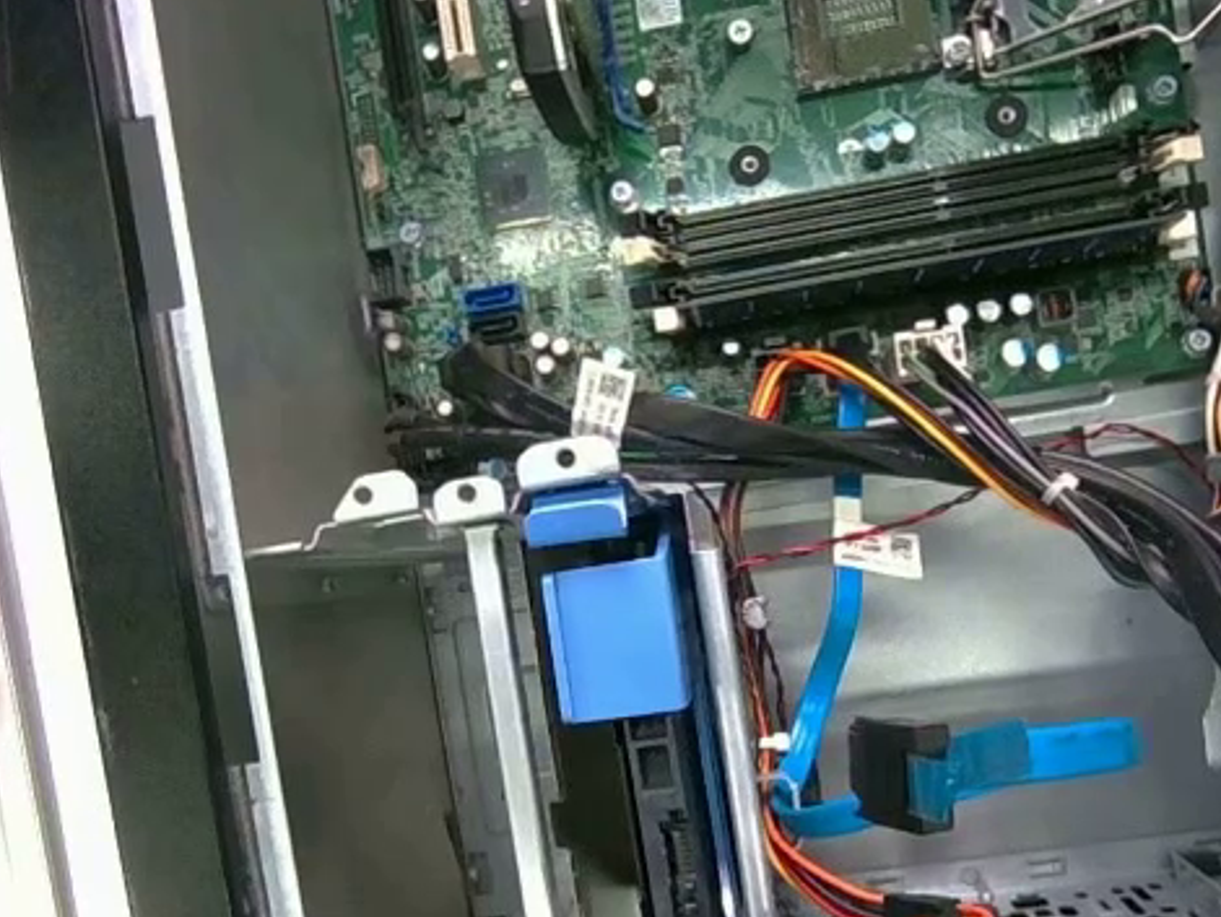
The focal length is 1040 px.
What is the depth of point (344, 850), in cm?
24.0
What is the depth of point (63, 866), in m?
0.36
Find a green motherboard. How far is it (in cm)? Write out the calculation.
Position in the image: (754, 92)
Endpoints: (358, 191), (1191, 176)
Size in the image = √((1191 − 358)² + (191 − 176)²) = 833 px
True size ≈ 24.1 cm
Depth = focal length × true size / size in the image = 1040 × 24.1 / 833 = 30.1 cm
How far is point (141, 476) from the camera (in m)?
0.17
